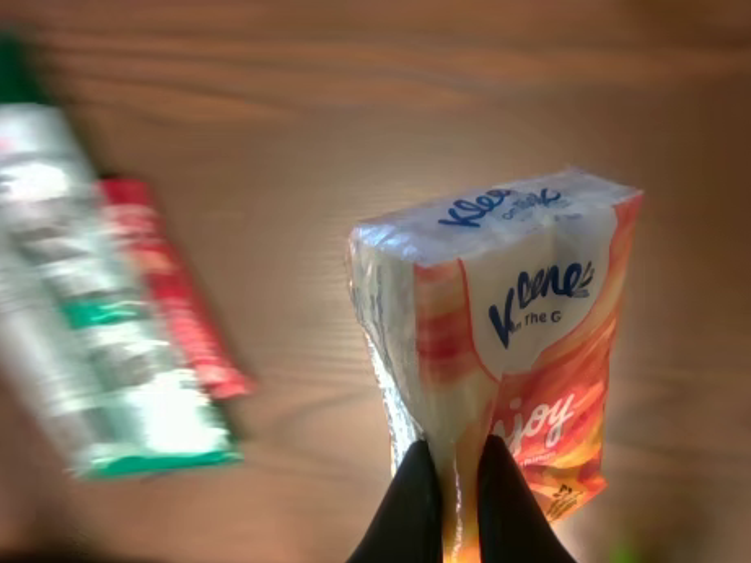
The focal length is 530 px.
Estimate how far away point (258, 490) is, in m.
0.42
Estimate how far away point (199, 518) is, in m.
0.44
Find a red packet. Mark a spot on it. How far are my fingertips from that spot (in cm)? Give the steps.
Where the fingertips would meet: at (446, 484), depth ≈ 9.5 cm
Red packet: at (136, 226), depth ≈ 32.0 cm
Forward = object depth - fingertip depth = 32.0 - 9.5 = 22.5 cm
Right of the fingertips ≈ -19.0 cm
Down from the fingertips ≈ -7.4 cm
Straight-line distance = sqrt(forward^2 + right^2 + down^2) = sqrt(22.5^2 + (-19.0)^2 + (-7.4)^2) = 30.4 cm
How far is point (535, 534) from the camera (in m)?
0.06
